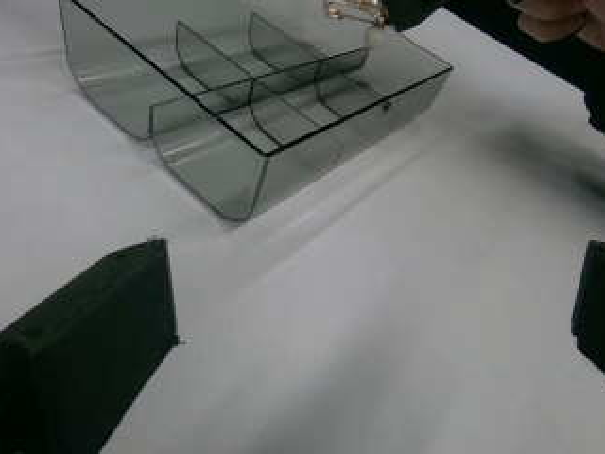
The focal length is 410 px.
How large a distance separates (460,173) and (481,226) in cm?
4.8

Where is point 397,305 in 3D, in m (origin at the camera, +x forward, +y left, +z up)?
(0.179, -0.042, -0.035)

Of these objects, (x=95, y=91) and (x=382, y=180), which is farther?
(x=382, y=180)

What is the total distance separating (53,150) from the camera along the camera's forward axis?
0.18m

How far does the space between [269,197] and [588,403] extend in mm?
170

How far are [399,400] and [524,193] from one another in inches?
7.68

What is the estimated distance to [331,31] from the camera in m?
0.30

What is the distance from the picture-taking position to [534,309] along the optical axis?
20.2 cm

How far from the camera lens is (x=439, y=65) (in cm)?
26.5

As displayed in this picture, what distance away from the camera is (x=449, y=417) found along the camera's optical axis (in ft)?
0.50

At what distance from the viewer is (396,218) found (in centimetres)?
21.8

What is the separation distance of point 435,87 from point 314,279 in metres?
0.16

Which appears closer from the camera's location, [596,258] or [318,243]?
[596,258]

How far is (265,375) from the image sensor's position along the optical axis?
14.3 centimetres

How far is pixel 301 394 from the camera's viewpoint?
0.14m

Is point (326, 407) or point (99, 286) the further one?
point (326, 407)

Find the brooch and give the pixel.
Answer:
(358, 12)

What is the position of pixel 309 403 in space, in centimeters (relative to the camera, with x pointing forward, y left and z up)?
(14.1, -0.2, -6.1)
